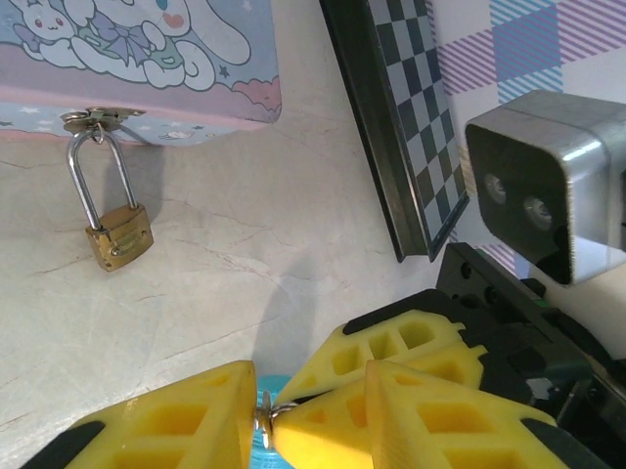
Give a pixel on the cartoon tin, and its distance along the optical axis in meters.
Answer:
[148, 59], 0.149 meters

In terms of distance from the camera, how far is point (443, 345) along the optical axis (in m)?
0.12

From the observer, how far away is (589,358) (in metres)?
0.11

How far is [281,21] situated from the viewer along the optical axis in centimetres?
32.5

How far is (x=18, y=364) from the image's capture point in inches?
6.73

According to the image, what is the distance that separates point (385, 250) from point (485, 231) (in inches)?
11.66

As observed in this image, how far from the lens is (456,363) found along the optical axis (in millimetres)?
109

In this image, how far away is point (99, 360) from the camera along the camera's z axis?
198 millimetres

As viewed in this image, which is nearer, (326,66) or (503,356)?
(503,356)

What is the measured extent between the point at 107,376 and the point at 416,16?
48.3cm

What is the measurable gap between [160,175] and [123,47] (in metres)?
0.10

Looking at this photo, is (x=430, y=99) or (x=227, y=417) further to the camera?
(x=430, y=99)

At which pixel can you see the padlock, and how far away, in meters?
(118, 235), 0.190 meters

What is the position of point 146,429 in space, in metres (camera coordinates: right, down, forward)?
(-0.028, 0.034, 0.066)

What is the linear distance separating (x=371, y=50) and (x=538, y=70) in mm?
367

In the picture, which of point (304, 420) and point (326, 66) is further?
point (326, 66)

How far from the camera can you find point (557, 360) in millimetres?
103

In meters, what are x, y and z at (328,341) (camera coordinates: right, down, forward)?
(0.007, 0.036, 0.131)

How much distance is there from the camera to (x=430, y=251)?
17.55 inches
